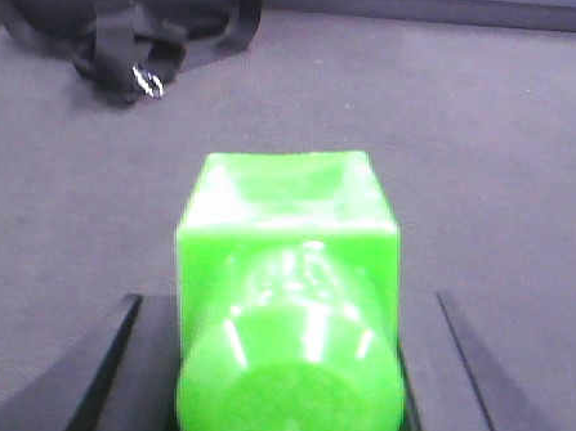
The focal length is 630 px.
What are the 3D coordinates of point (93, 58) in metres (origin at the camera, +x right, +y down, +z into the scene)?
(-0.198, -0.160, 0.632)

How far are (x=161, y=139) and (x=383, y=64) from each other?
331mm

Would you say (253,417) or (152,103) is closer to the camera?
(253,417)

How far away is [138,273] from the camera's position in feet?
1.564

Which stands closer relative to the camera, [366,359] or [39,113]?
[366,359]

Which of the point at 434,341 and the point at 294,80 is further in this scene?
the point at 294,80

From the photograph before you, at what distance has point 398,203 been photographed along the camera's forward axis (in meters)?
0.575

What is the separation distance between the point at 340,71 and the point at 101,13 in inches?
11.54

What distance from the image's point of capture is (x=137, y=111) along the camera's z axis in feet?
2.141

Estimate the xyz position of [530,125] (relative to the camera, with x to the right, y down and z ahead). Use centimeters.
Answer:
(27.5, -10.3, 72.3)

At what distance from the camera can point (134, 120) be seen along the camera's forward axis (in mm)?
639

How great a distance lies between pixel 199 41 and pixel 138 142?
231 millimetres

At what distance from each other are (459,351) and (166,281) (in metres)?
0.398

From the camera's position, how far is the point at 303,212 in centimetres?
9.2

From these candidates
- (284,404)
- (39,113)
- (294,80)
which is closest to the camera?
(284,404)

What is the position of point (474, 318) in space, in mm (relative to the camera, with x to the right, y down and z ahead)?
(137, 75, 480)

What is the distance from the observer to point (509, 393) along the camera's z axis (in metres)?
0.086

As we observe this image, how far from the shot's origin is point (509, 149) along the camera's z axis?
673mm

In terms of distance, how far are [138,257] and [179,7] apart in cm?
39.2

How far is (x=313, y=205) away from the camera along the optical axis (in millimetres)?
96

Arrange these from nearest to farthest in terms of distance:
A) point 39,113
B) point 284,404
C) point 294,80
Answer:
1. point 284,404
2. point 39,113
3. point 294,80

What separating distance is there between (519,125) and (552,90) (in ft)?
0.385

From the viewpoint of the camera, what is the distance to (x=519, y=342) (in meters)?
0.467
